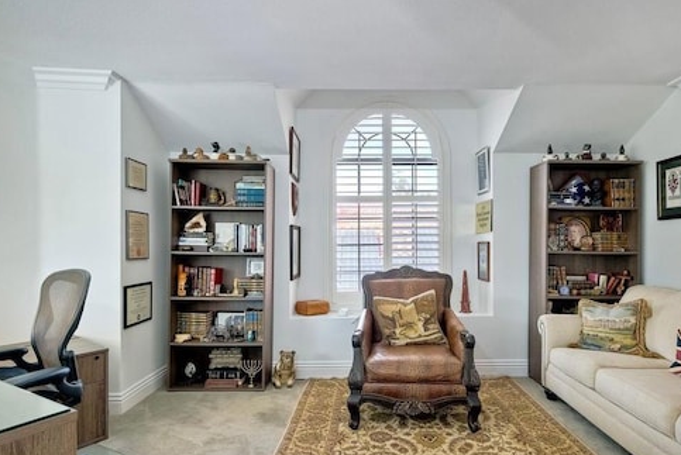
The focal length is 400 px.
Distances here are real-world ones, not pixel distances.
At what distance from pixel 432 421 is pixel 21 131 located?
3531 millimetres

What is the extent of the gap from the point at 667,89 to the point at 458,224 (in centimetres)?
200

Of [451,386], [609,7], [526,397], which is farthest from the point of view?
[526,397]

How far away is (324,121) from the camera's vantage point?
418 centimetres

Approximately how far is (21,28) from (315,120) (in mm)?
2321

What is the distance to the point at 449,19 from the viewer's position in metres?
2.26

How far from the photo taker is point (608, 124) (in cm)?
342

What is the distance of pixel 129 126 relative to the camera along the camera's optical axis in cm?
318

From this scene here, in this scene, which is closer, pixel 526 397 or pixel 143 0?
pixel 143 0

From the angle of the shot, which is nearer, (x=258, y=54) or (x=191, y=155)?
(x=258, y=54)

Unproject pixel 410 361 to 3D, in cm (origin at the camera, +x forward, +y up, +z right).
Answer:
(260, -91, 48)

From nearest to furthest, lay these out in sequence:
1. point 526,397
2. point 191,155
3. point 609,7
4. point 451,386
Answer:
point 609,7 < point 451,386 < point 526,397 < point 191,155

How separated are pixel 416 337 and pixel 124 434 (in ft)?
6.86

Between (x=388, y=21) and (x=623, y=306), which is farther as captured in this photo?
(x=623, y=306)

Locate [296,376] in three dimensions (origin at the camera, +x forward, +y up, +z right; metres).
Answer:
(3.64, -1.40, -0.40)

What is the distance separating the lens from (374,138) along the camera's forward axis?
13.8ft

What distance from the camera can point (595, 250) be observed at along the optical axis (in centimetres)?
348

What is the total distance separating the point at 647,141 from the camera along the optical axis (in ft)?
11.1

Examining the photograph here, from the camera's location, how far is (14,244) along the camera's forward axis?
2.91 meters

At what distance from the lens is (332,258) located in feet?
13.4

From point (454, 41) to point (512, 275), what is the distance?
2197 mm

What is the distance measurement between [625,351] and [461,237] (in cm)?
179

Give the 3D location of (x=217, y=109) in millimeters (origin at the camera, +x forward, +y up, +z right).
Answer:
(3405, 964, -998)
